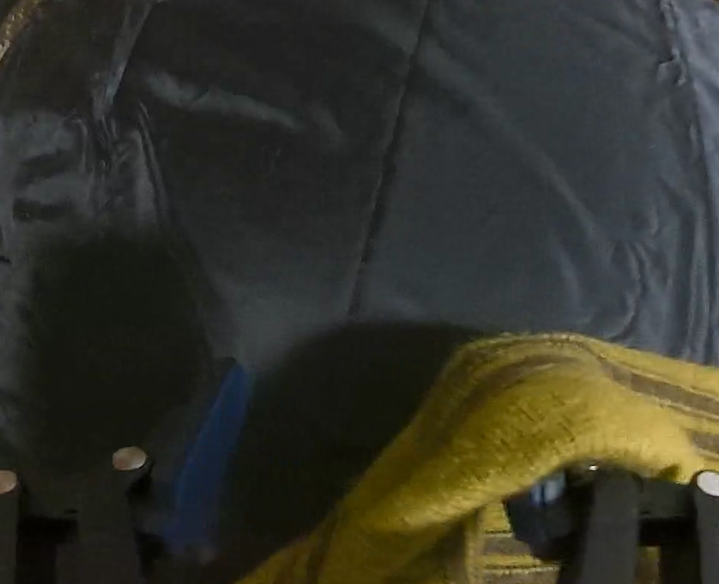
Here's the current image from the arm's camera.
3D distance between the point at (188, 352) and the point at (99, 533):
0.130 m
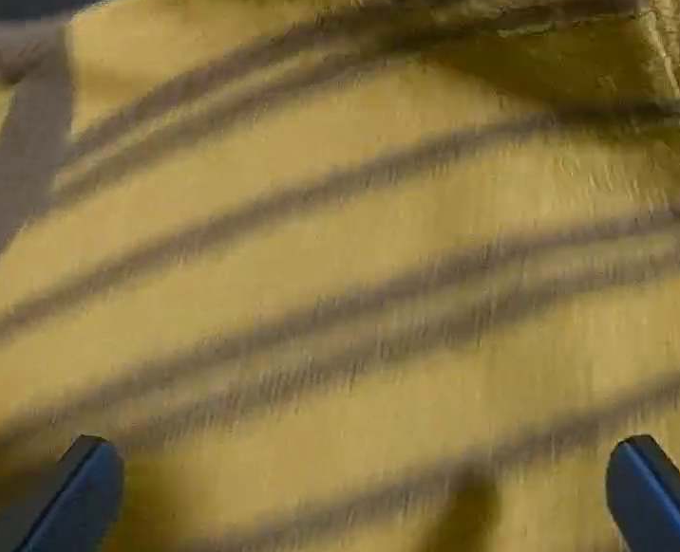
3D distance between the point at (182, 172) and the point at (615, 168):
0.142 m
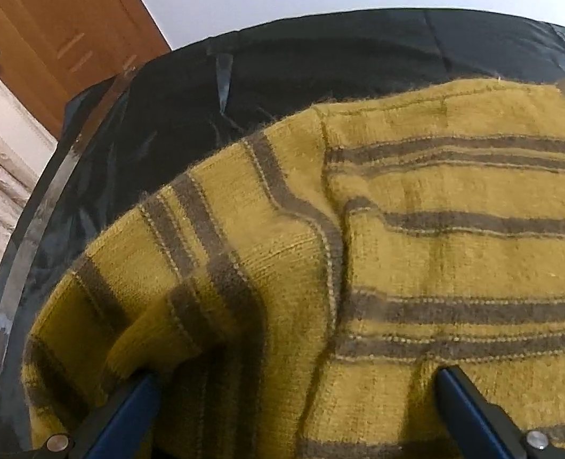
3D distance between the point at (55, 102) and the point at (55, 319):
1.007 m
